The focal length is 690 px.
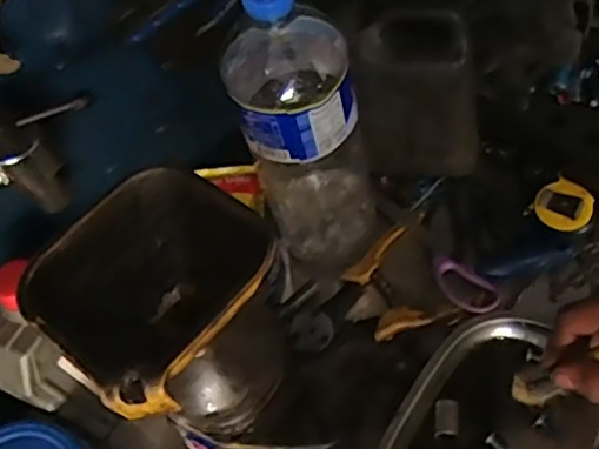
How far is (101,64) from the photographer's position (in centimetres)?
48.8

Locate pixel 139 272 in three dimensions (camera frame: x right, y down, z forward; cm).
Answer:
(-7.7, 2.2, 35.5)

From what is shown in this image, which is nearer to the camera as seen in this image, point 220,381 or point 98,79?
point 220,381

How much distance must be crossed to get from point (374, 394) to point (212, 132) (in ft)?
0.850

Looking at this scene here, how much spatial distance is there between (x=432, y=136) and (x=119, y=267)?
1.196 ft

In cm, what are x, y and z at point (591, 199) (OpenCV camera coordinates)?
(26.4, -2.2, 59.9)

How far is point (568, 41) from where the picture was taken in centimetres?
59.1

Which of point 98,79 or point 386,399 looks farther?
point 386,399

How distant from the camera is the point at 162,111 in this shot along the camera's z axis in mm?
565

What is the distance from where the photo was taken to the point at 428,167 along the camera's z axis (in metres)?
0.661

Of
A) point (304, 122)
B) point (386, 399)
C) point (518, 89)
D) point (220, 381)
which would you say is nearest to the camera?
point (220, 381)

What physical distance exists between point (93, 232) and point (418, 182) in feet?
1.298

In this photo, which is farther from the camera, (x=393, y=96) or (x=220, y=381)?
(x=393, y=96)

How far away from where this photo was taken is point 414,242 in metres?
0.640

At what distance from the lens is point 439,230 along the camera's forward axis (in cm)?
64.3

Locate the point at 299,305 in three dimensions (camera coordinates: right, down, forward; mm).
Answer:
(2, 70, 625)

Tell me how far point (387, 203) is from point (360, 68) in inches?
5.55

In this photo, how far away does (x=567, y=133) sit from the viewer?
0.617 m

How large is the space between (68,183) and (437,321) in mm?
313

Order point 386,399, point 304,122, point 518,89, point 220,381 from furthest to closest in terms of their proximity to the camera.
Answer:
point 518,89
point 386,399
point 304,122
point 220,381

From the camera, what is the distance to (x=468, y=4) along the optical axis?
56.7 centimetres

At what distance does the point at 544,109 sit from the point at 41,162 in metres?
0.437

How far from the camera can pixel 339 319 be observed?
2.021 feet
